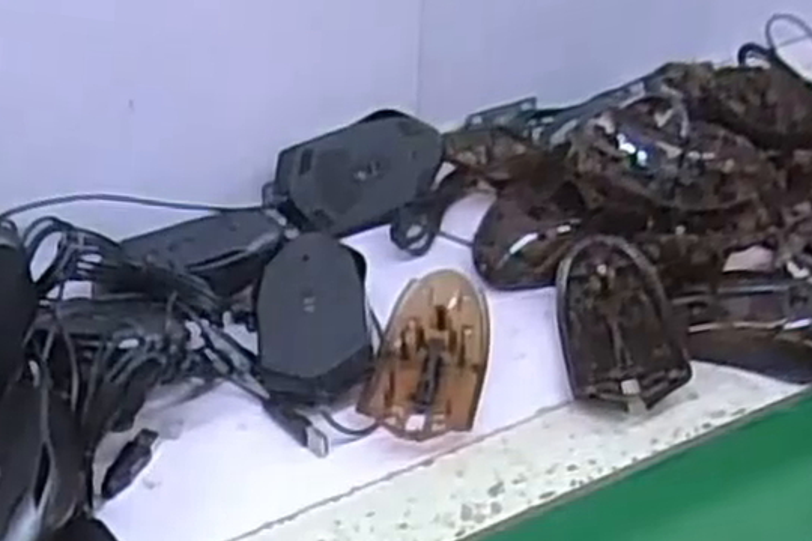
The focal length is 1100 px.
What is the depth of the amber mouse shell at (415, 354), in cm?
59.8
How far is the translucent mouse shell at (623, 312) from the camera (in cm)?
60.4
